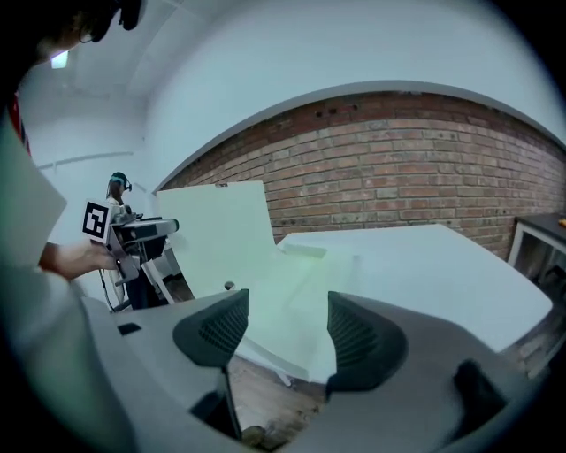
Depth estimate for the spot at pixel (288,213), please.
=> I'd estimate 841 mm.
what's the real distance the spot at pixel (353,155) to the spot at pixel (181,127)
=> Roughly 1427 mm in a straight line.
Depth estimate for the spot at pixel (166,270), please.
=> The camera is 1733 mm from the spot at pixel (166,270).
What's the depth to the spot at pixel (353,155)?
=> Looks like 595 mm.
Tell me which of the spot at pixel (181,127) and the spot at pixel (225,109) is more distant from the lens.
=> The spot at pixel (181,127) is the farther one.
